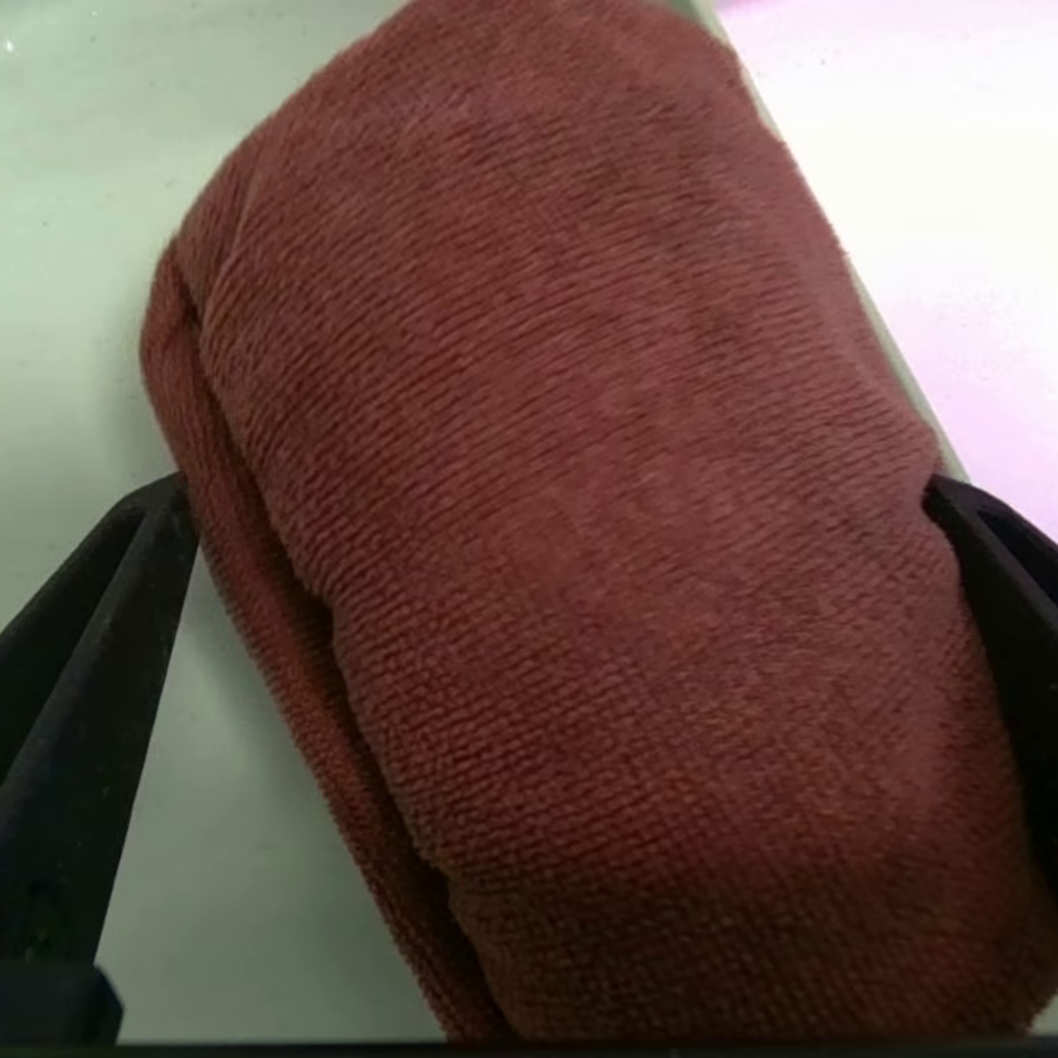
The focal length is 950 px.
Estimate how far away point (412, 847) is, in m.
0.102
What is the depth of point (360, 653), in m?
0.093
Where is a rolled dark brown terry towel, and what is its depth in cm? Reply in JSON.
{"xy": [567, 560], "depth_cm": 8.7}
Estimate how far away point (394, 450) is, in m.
0.091
